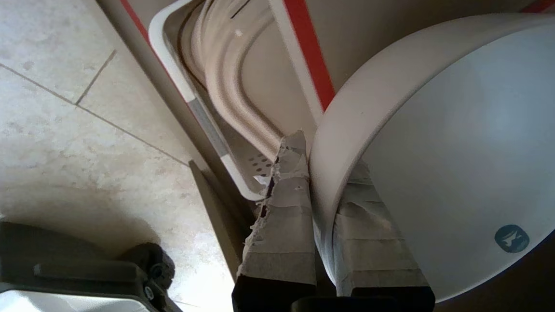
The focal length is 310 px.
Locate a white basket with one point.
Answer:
[211, 134]

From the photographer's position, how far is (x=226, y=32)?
0.23m

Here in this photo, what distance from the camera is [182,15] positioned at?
0.32 meters

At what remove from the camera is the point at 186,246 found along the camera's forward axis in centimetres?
77.3

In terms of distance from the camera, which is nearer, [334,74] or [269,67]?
[334,74]

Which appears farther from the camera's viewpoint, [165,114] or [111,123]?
[111,123]

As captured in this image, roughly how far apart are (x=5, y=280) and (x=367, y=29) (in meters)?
0.52

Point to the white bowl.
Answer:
(463, 143)

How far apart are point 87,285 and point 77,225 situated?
24.0cm

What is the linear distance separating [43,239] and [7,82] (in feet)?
0.85

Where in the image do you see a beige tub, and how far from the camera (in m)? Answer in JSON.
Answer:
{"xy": [226, 80], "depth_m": 0.238}

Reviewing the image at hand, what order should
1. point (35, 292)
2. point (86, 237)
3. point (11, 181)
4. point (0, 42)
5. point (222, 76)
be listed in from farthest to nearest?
point (86, 237), point (11, 181), point (0, 42), point (35, 292), point (222, 76)

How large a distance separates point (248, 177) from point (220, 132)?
7.6 centimetres

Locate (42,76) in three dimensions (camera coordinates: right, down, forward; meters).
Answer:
(-0.384, -0.130, 0.524)

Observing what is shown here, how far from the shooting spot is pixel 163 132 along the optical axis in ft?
2.10

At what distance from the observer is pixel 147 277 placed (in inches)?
21.34

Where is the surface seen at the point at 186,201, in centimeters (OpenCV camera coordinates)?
(-20.8, 10.4, 72.3)

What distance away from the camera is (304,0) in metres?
0.13

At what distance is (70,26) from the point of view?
0.51 metres

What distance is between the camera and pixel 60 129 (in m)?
0.56
